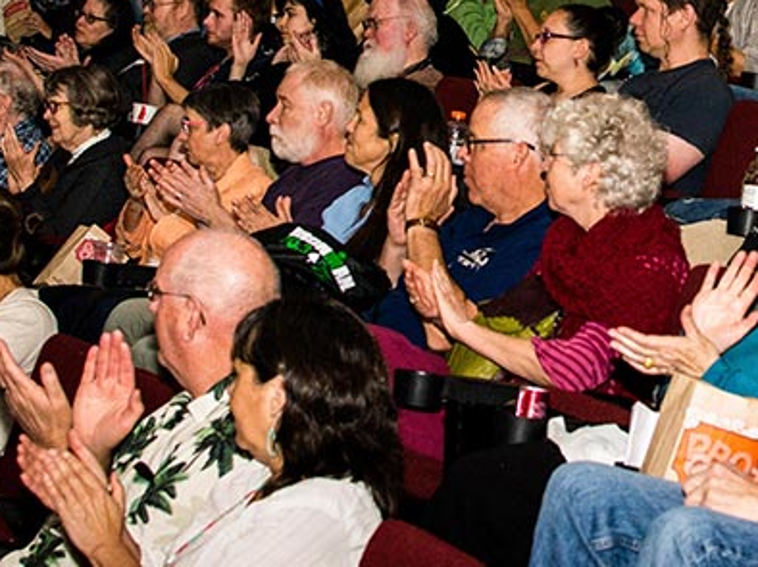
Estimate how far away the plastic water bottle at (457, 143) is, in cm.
464.5
